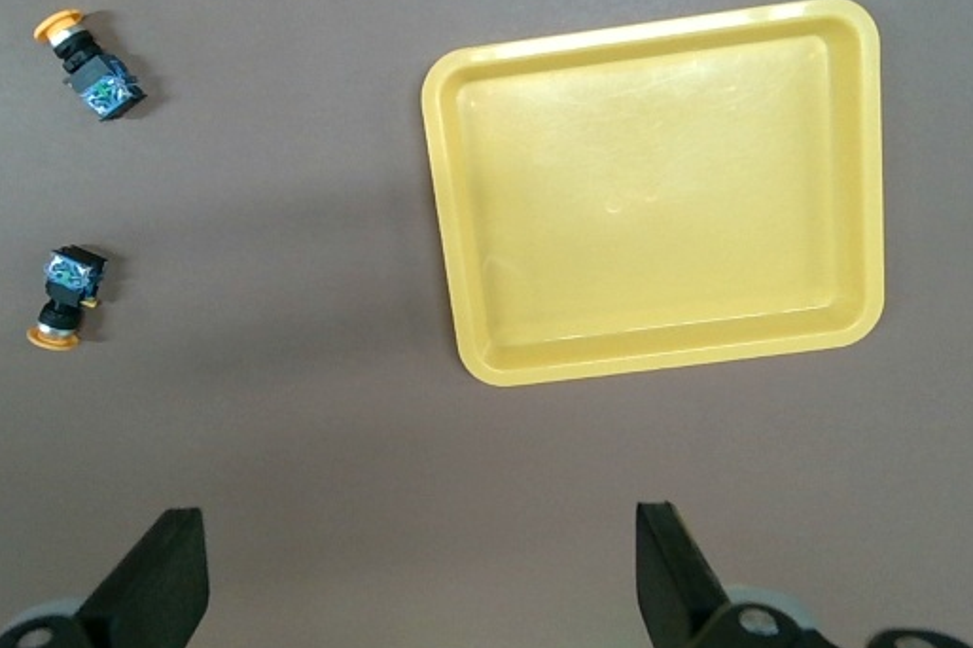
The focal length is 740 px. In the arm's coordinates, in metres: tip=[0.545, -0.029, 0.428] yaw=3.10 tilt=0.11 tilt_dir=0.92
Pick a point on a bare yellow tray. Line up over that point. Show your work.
Bare yellow tray: pixel (445, 228)
Spot straight below the gripper: (483, 217)
Gap right in the picture ≈ -0.028 m
Gap up in the picture ≈ -0.004 m
Picture right, in the arm's axes = (cos(yaw), sin(yaw)) = (cos(3.10), sin(3.10)) = (-0.999, 0.042)
Picture up, in the arm's axes = (-sin(yaw), cos(yaw)) = (-0.042, -0.999)
Move = gap right × picture right + gap up × picture up = -0.028 × (-0.999, 0.042) + (-0.004) × (-0.042, -0.999) = (0.028, 0.003) m
Target = tip + move = (0.545, -0.029) + (0.028, 0.003) = (0.573, -0.026) m
Length of the move = √(0.028² + 0.003²) = 0.028 m
Lined up before moving (within 0.02 m)? 0.028 ≥ 0.02, so no
